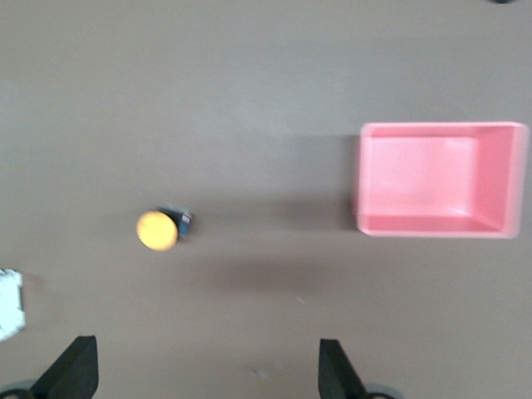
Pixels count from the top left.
1. After going 0.1 meters forward, am I still short of the yellow cap seen at (157, 231)? True or false?
True.
2. For alignment with the yellow cap seen at (157, 231), would you move the gripper left or right?
Left.
3. How should I move — left/right, up/down — so the gripper aims at the pink bin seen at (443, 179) (metres)? No need to be exact.
Right 0.25 meters / up 0.06 meters.
4. How much approach distance remains between the fingertips and the pink bin (metres)? No need to be exact.
Approx. 0.27 meters.
